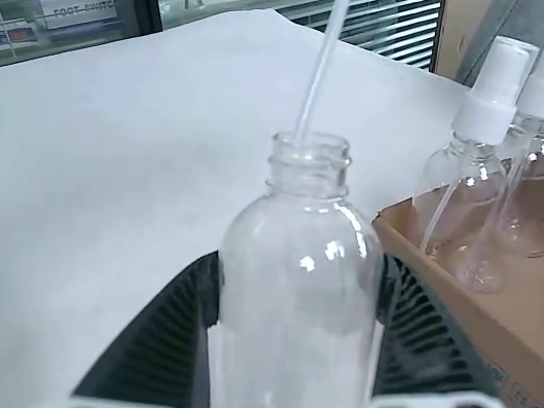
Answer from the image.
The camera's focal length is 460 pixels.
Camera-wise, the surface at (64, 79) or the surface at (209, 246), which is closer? The surface at (209, 246) is in front.
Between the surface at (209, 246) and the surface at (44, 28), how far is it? 58.8 cm
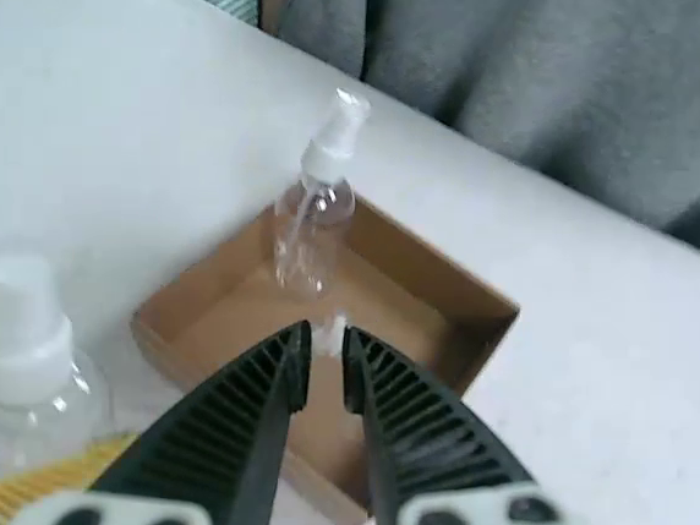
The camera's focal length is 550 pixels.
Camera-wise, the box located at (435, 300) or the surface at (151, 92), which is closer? The box located at (435, 300) is in front.
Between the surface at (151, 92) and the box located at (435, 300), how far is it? 29.1 cm
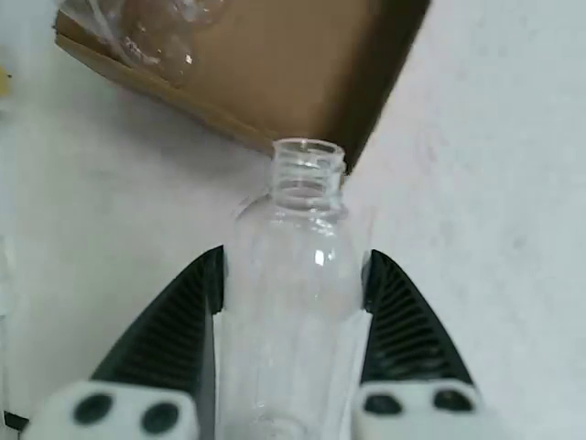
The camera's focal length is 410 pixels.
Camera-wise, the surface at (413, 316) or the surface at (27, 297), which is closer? The surface at (413, 316) is in front.
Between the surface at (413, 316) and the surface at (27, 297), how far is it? 25.2 cm
